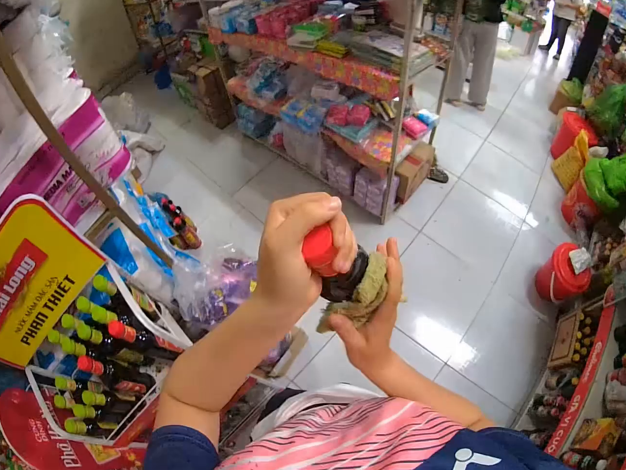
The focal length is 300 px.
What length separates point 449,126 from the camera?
1765 mm

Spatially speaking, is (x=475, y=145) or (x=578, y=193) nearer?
(x=578, y=193)

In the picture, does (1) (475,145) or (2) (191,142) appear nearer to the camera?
(1) (475,145)

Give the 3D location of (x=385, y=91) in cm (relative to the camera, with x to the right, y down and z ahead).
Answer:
(23.1, -47.2, 87.6)

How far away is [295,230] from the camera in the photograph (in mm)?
184

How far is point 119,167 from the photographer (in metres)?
0.508

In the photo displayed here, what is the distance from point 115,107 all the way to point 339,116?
1798mm

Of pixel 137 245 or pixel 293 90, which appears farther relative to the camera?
pixel 293 90

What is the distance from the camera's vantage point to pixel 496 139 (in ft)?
5.529

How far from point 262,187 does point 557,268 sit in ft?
5.478

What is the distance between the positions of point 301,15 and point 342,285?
1.126 metres

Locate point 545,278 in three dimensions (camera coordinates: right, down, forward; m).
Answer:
(1.079, 0.210, 1.070)

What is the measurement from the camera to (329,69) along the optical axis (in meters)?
0.957

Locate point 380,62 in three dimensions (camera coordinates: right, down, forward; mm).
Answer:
(211, -553, 824)

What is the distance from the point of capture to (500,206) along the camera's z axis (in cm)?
147.0

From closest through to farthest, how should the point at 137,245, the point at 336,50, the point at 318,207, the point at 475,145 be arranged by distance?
1. the point at 318,207
2. the point at 137,245
3. the point at 336,50
4. the point at 475,145

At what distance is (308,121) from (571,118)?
1826mm

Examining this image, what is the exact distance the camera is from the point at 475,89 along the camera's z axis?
174.2cm

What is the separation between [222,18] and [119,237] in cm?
114.6

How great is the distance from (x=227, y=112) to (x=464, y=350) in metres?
1.927

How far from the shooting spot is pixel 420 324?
4.197 feet

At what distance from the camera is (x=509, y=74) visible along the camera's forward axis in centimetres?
206.1

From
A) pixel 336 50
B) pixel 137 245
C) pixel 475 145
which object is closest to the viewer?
pixel 137 245
